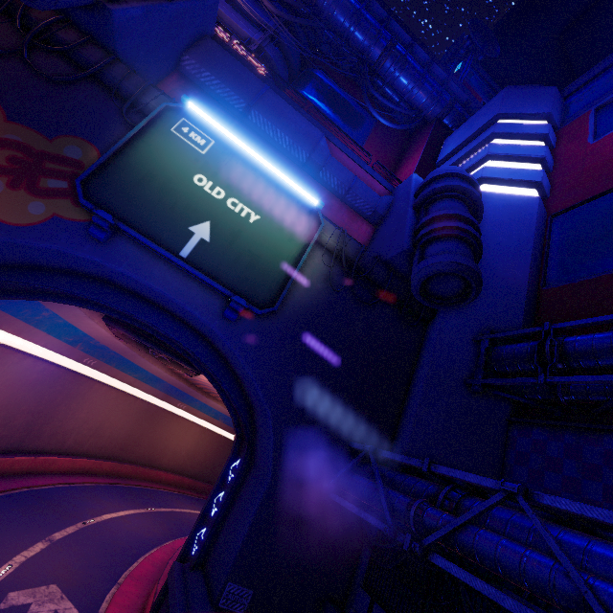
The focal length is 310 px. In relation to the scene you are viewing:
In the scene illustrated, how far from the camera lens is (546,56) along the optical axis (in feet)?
145

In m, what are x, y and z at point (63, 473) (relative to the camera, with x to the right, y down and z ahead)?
(-20.93, 14.41, 26.42)

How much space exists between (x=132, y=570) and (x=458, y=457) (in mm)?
19709

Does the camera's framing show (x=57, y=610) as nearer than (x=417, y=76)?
Yes

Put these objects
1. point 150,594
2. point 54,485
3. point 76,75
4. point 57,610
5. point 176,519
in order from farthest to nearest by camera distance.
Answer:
1. point 176,519
2. point 54,485
3. point 150,594
4. point 57,610
5. point 76,75

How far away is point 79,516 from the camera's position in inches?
835

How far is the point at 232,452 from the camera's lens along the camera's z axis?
583 inches

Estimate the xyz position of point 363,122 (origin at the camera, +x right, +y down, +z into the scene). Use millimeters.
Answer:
(6304, -20397, 33906)

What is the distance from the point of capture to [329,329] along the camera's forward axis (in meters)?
13.3

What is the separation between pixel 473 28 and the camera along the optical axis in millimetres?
36406

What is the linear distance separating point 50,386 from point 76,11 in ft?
74.2

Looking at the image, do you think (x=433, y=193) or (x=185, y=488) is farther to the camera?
(x=185, y=488)

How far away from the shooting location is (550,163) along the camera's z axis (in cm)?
1956

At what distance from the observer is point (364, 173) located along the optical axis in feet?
63.8

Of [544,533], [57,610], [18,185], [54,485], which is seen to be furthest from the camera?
[54,485]

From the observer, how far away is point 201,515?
44.7 ft

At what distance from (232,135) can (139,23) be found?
518cm

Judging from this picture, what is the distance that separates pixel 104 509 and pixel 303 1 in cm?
4830

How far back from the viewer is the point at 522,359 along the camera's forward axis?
12078 millimetres

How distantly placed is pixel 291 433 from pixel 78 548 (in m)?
16.9

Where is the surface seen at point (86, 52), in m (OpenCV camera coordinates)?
(-8.06, -9.33, 11.24)

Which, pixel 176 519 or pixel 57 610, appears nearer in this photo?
pixel 57 610

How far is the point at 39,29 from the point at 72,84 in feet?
5.57
